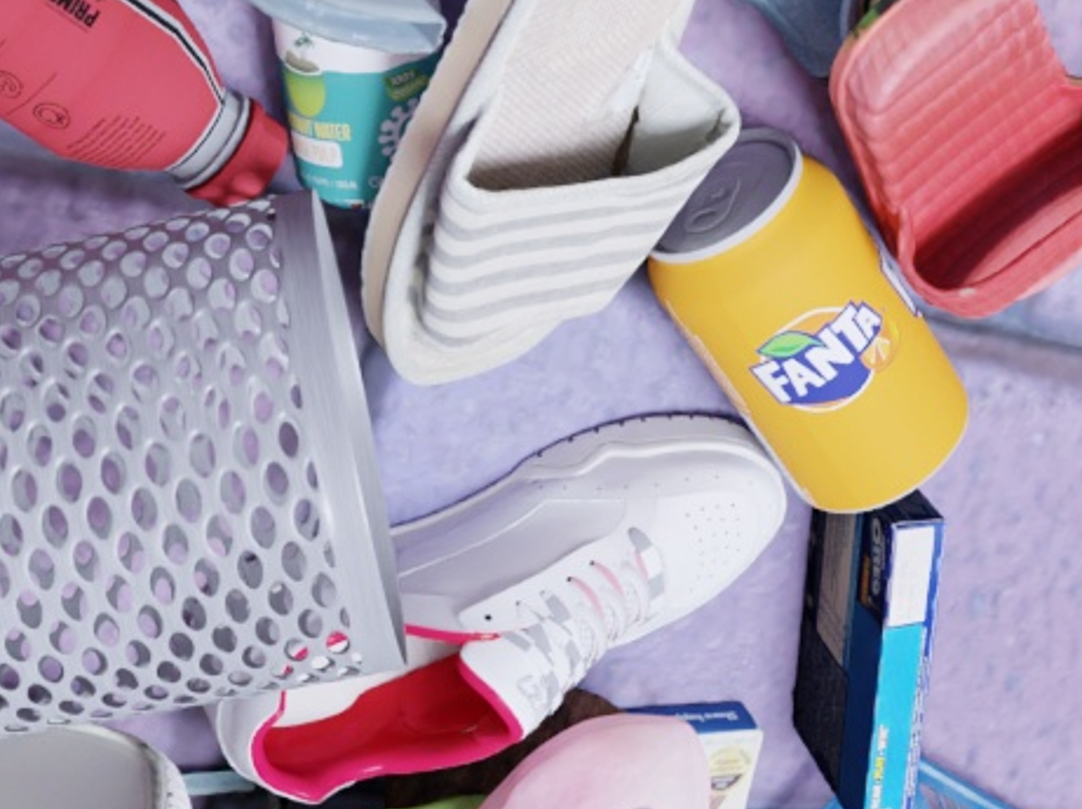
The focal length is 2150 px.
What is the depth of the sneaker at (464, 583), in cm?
80.7
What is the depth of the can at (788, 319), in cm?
81.6
